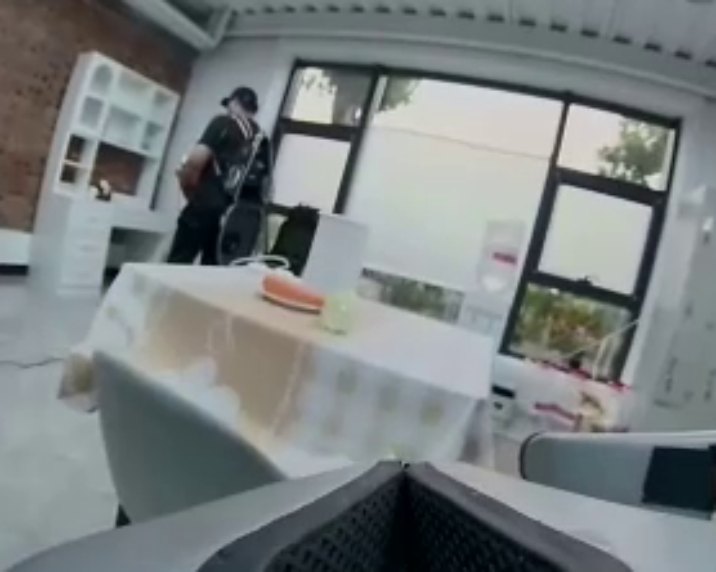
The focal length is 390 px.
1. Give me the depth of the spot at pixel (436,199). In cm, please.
around 315.1 cm
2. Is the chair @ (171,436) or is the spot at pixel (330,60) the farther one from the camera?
the spot at pixel (330,60)
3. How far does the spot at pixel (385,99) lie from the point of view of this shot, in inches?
around 130.6 in
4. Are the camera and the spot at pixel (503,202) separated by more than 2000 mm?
yes
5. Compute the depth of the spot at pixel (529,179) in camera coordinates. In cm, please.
around 285.3 cm
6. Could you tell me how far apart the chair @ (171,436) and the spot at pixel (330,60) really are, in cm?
around 389.2 cm
